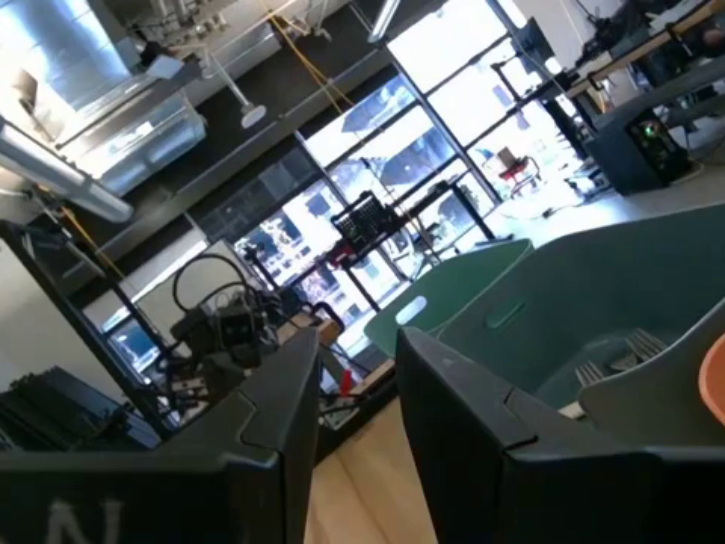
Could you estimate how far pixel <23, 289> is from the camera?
322.8 cm
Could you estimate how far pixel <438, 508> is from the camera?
8.5 cm
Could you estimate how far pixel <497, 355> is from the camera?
51.5 cm
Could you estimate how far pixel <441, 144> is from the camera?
471.3 cm
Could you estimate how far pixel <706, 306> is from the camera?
41.5 cm
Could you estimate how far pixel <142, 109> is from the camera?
318.5 cm
